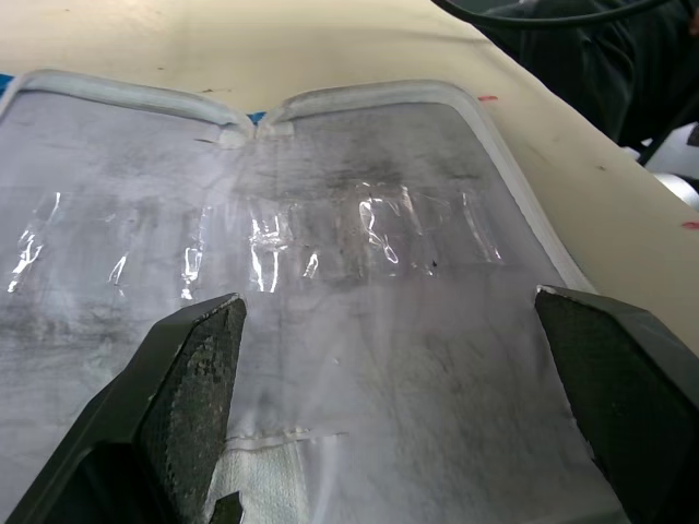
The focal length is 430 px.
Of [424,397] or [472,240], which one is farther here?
[472,240]

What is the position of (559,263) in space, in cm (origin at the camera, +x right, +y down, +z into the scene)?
(5.4, 0.1, 11.1)

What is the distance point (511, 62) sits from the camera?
0.711 ft

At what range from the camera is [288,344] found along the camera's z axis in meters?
0.097

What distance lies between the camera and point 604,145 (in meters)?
0.162

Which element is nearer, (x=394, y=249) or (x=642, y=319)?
(x=642, y=319)

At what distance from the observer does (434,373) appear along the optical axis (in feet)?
0.304

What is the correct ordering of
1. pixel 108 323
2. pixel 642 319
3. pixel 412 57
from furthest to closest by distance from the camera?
pixel 412 57, pixel 108 323, pixel 642 319

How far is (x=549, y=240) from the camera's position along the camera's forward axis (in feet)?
0.384

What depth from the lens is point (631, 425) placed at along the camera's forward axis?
6.6 cm

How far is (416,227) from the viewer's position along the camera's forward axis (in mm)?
122

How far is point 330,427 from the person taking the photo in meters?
0.085

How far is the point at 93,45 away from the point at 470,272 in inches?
10.47

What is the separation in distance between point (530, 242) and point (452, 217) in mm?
22

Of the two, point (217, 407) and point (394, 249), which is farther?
point (394, 249)

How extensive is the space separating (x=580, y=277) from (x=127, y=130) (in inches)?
5.83

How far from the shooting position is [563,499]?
7.5 centimetres

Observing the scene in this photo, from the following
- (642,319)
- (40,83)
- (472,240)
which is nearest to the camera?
(642,319)

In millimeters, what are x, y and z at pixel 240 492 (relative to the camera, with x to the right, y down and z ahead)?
(-20, 41, 75)

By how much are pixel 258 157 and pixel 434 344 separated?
0.087 m

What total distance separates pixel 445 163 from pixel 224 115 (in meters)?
0.082

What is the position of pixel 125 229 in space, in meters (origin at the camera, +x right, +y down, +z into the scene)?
(-0.060, -0.008, 0.114)

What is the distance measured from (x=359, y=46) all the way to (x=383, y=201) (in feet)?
0.476
